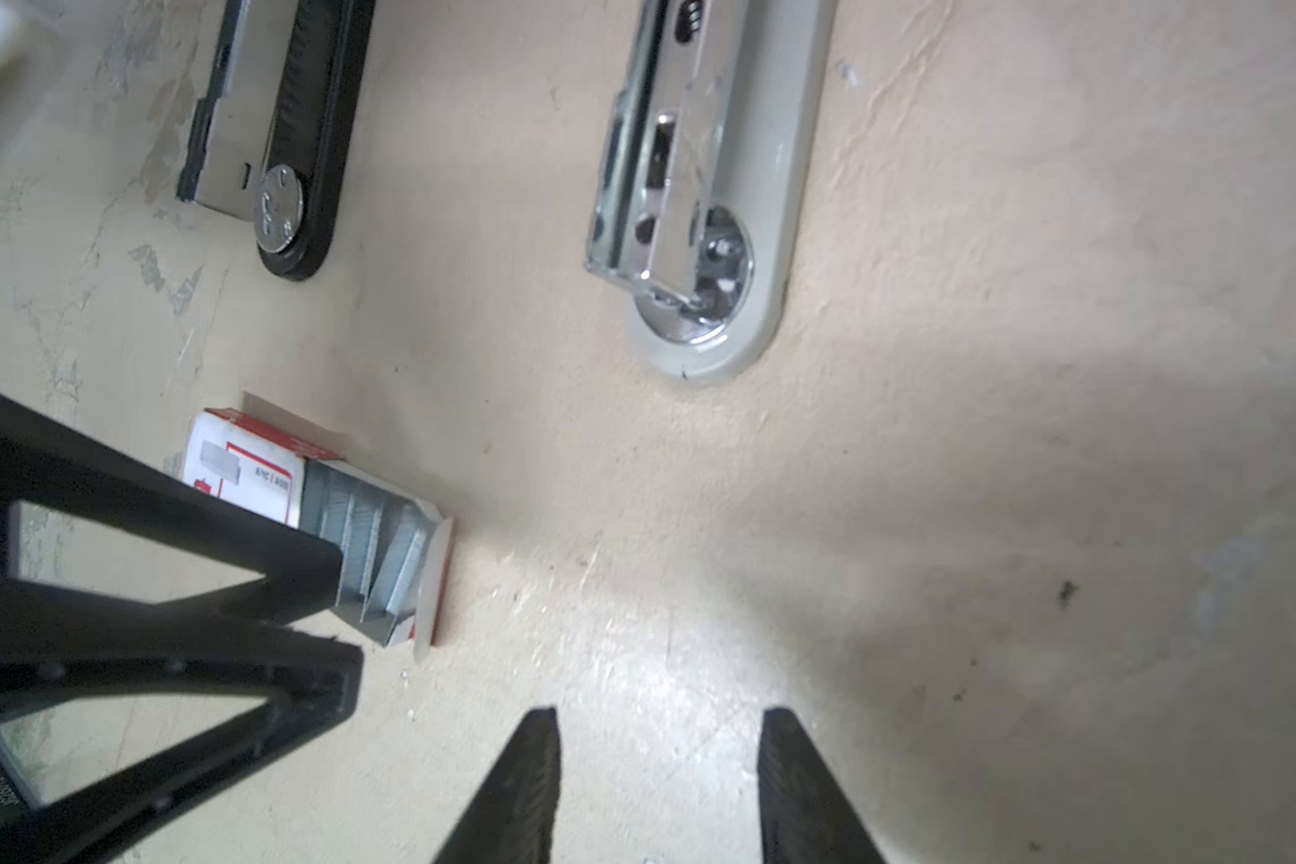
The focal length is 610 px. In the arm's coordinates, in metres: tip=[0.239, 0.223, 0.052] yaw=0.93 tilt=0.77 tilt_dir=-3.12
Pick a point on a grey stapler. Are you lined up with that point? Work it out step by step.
Grey stapler: pixel (711, 154)
Going straight down, the gripper lands at: (745, 681)
Error right in the picture: about 0.006 m (as if seen from straight overhead; perspective puts the point's pixel left of the landing spot)
Error up in the picture: about 0.096 m
Picture right, in the arm's axes = (cos(yaw), sin(yaw)) = (cos(0.93), sin(0.93)) = (0.598, 0.802)
Picture up, in the arm's axes = (-sin(yaw), cos(yaw)) = (-0.802, 0.598)
Move = error right * picture right + error up * picture up = 0.006 * (0.598, 0.802) + 0.096 * (-0.802, 0.598) = (-0.073, 0.062) m
Target = tip + move = (0.239, 0.223) + (-0.073, 0.062) = (0.166, 0.285) m
Length of the move = sqrt((-0.073)^2 + 0.062^2) = 0.096 m
Lined up (within 0.02 m)? 0.096 >= 0.02, so no
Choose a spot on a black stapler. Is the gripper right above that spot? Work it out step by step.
Black stapler: pixel (292, 62)
Going straight down, the gripper lands at: (745, 681)
Error right in the picture: about -0.147 m
Error up in the picture: about 0.169 m
Picture right, in the arm's axes = (cos(yaw), sin(yaw)) = (cos(0.93), sin(0.93)) = (0.598, 0.802)
Picture up, in the arm's axes = (-sin(yaw), cos(yaw)) = (-0.802, 0.598)
Move = error right * picture right + error up * picture up = -0.147 * (0.598, 0.802) + 0.169 * (-0.802, 0.598) = (-0.223, -0.017) m
Target = tip + move = (0.239, 0.223) + (-0.223, -0.017) = (0.016, 0.206) m
Length of the move = sqrt((-0.223)^2 + (-0.017)^2) = 0.224 m
Lined up (within 0.02 m)? 0.224 >= 0.02, so no
